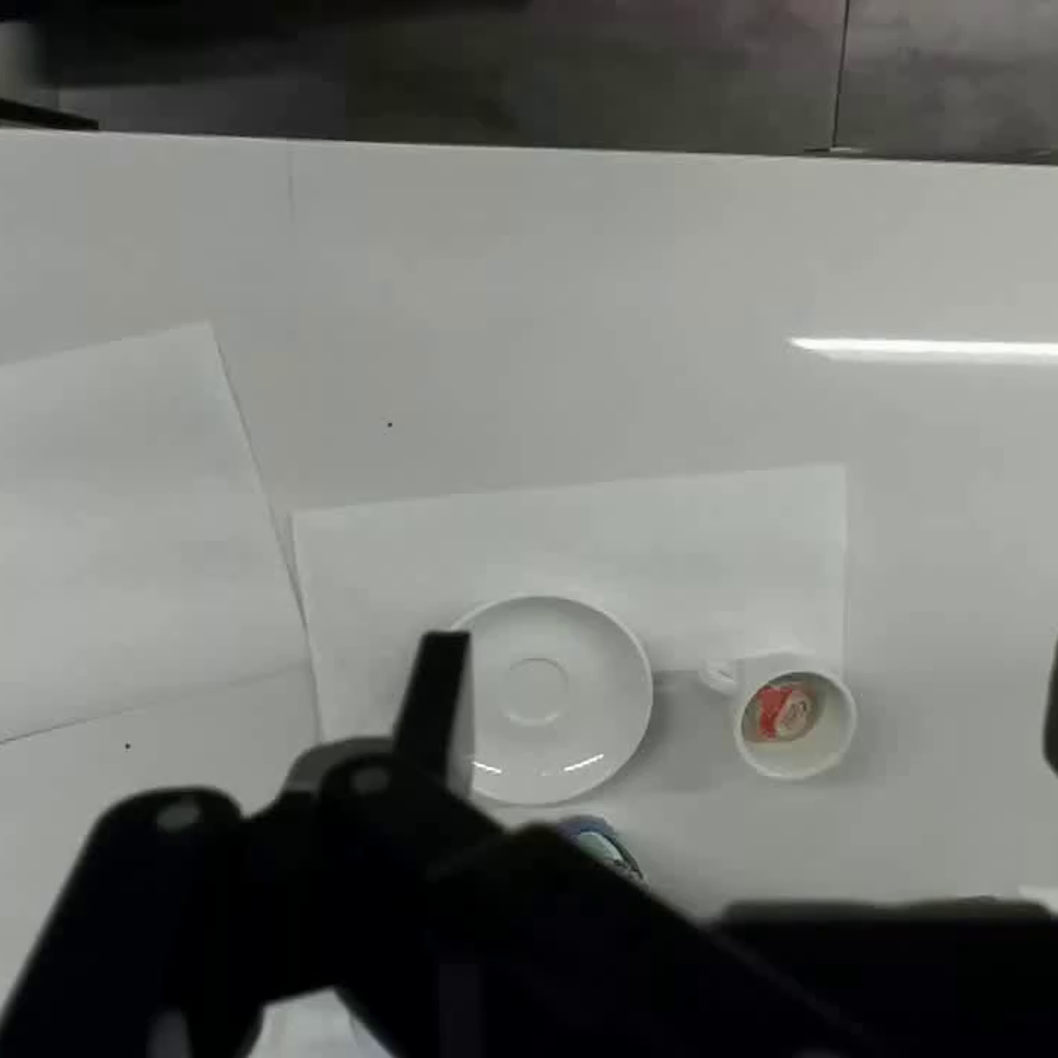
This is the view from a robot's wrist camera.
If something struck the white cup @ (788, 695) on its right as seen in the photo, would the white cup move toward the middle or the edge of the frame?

the middle

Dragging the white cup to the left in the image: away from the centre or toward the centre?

toward the centre

